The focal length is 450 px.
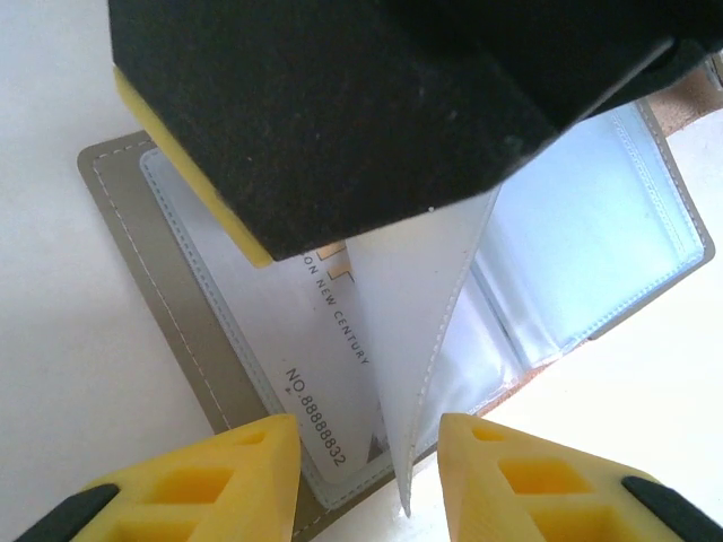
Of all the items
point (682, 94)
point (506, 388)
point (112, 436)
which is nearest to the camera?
point (112, 436)

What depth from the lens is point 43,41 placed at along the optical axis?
108mm

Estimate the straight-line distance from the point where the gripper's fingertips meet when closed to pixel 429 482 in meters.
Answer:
0.034

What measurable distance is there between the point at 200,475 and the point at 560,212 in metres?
0.111

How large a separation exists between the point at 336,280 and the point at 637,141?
0.342ft

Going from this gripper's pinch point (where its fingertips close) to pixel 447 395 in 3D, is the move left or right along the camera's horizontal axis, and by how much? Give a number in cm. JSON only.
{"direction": "right", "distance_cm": 2.1}

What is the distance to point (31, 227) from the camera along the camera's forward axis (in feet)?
0.336

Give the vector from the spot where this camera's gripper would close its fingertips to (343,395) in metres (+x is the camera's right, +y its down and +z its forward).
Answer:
(-0.006, -0.003, 0.019)

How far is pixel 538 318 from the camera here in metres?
0.122

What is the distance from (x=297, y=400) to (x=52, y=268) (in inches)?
2.57

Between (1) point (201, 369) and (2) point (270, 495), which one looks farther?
(1) point (201, 369)

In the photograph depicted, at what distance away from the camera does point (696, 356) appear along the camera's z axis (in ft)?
0.454

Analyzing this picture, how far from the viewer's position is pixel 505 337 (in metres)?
0.120

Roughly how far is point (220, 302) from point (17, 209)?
5.1 cm

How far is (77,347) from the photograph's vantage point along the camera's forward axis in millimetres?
101

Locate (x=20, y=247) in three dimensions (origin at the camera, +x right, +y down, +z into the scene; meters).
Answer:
(-0.079, -0.005, 0.101)

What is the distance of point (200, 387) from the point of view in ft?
0.348

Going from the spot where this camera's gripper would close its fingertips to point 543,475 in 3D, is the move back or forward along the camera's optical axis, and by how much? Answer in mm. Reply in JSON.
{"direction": "back", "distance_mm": 23}

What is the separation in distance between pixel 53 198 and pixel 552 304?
13.0 cm

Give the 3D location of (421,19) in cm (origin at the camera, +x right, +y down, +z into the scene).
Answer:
(0.5, -2.1, 3.7)

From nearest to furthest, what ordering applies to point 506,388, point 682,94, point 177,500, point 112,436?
point 177,500 → point 112,436 → point 506,388 → point 682,94

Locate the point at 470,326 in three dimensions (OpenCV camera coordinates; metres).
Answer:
(0.029, 0.015, 0.117)

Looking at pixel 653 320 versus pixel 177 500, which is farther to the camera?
pixel 653 320

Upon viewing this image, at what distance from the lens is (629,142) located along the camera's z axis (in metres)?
0.136

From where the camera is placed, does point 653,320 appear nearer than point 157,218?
No

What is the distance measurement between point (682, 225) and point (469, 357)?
82 millimetres

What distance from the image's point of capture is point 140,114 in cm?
6.1
